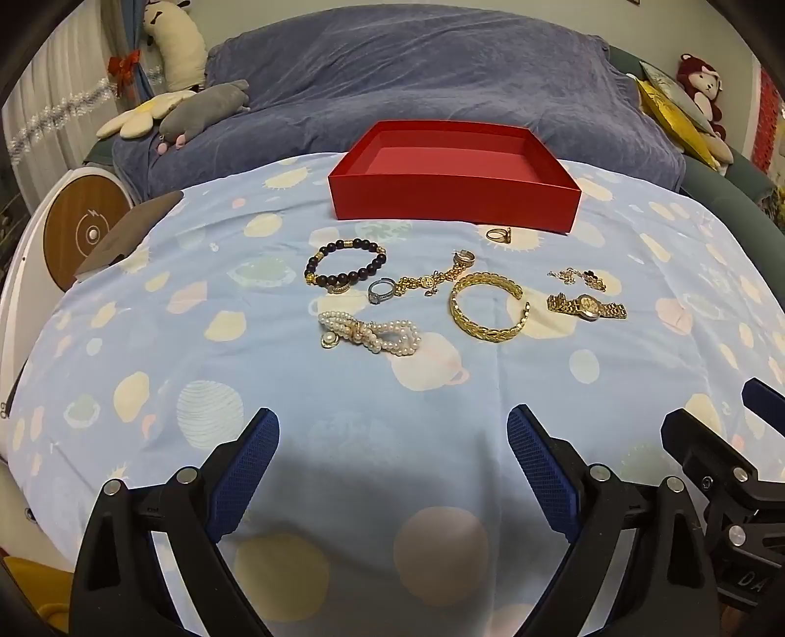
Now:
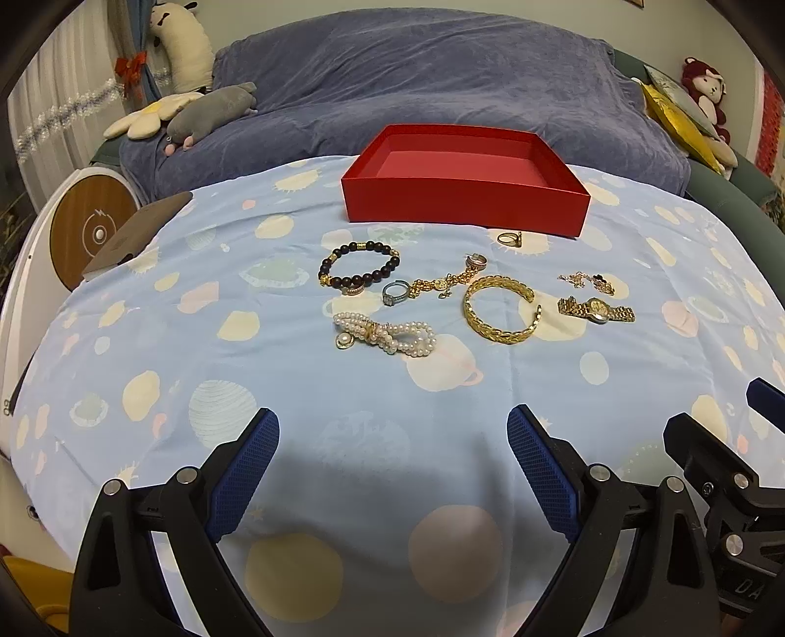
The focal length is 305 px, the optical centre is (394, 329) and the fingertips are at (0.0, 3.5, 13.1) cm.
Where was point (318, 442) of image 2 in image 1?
[305, 442]
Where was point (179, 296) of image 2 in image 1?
[168, 296]
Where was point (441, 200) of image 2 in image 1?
[429, 197]
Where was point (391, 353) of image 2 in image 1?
[376, 351]
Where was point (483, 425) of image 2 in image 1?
[470, 424]
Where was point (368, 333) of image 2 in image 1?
[353, 332]
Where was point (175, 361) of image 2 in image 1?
[164, 362]
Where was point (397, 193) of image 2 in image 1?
[383, 190]
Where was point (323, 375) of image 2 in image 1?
[308, 374]
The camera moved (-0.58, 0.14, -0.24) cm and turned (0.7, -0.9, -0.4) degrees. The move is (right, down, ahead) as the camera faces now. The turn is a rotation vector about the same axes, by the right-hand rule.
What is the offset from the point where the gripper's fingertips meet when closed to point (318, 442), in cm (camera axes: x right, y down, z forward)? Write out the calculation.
In image 1: (305, 442)
Lens distortion: too large to triangulate
Depth by eye ≈ 15.2 cm
Right of the camera ≈ -4.1 cm
Down from the camera ≈ 6.0 cm
Offset = (right, down, depth) - fingertips = (-4.1, 6.0, 15.2) - (0.0, 3.5, 13.1) = (-4.1, 2.5, 2.1) cm
Between the fingers? no
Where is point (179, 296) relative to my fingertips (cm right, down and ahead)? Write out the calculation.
In image 1: (168, 296)
Lens distortion: too large to triangulate
Depth by eye ≈ 24.2 cm
Right of the camera ≈ -21.0 cm
Down from the camera ≈ -3.3 cm
Offset = (right, down, depth) - fingertips = (-21.0, -3.3, 24.2) - (0.0, 3.5, 13.1) = (-21.0, -6.8, 11.1) cm
Between the fingers? no
